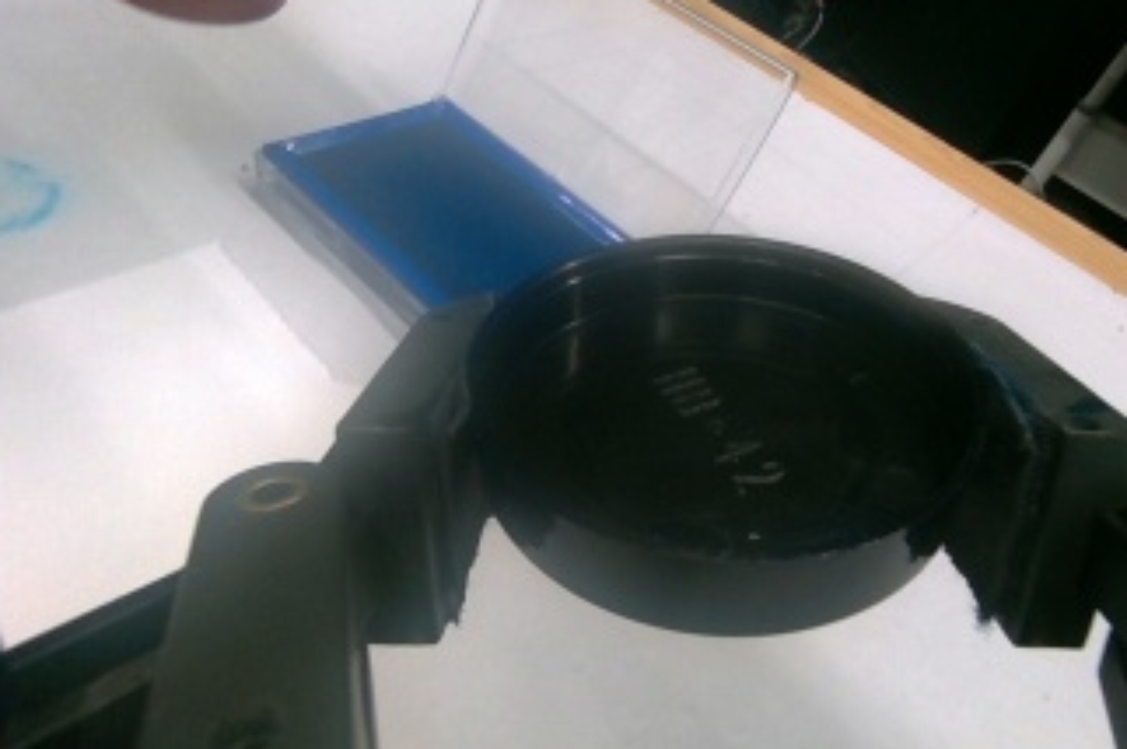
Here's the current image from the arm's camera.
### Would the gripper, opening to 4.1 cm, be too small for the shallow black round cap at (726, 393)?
Yes

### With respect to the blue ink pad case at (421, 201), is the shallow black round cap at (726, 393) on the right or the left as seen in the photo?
Right

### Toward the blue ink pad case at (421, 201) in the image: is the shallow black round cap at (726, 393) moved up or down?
Up

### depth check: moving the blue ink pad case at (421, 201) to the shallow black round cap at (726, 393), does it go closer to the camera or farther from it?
Closer

